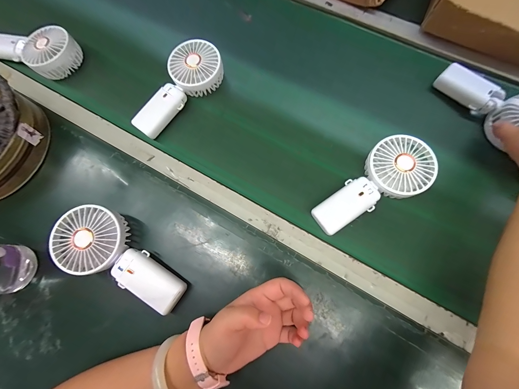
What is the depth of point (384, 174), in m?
0.319
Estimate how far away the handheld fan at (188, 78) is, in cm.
40.0
